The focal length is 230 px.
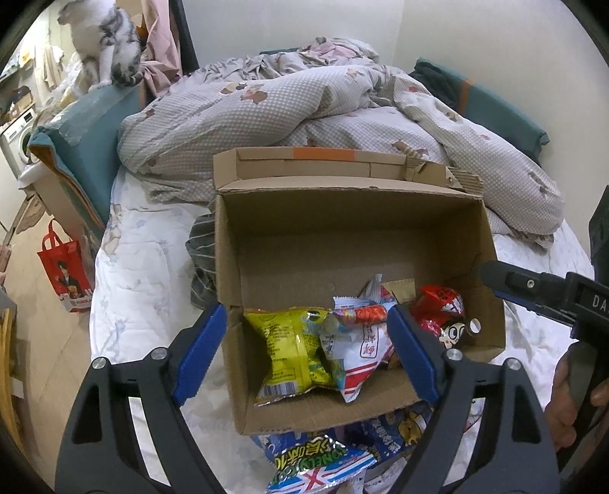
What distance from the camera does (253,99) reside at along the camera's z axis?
1.060ft

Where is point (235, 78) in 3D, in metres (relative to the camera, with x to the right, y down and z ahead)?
(-0.311, -0.727, 0.807)

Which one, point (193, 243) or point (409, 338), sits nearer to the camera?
point (409, 338)

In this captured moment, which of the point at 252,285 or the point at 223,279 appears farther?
the point at 252,285

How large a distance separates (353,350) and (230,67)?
1.208 metres

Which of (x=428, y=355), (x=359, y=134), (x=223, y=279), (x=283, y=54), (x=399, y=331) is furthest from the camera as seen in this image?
(x=283, y=54)

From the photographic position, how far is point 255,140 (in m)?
0.355

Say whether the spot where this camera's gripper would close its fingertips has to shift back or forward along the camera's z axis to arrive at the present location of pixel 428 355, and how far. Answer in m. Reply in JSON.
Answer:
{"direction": "back", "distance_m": 0.062}

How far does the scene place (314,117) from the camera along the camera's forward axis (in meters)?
0.429

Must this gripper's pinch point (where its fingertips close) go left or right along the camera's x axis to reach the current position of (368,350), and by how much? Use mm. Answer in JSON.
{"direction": "right", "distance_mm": 52}

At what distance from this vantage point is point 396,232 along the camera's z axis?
0.295 m

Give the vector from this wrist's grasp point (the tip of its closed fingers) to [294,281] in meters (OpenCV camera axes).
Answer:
(-0.013, 0.007, 0.124)

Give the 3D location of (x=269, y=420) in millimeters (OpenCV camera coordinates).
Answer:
(-28, 137, 142)

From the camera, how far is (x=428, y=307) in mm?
219

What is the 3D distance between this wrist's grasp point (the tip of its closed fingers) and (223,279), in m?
0.065

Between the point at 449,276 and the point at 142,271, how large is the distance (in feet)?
1.429

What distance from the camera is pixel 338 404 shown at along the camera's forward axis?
163 mm

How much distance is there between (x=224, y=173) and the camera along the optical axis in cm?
18.6

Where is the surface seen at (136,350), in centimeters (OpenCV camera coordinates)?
(-21.2, 13.3, 21.3)

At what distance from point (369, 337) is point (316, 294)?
8.7cm

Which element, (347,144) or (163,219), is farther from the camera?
(347,144)

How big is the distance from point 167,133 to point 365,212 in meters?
0.363

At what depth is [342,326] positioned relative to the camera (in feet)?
0.599

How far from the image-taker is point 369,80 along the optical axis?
0.462 m

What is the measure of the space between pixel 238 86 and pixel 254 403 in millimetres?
596

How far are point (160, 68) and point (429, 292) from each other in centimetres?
96.7

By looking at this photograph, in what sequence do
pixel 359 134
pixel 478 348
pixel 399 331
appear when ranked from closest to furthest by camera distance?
pixel 399 331 < pixel 478 348 < pixel 359 134
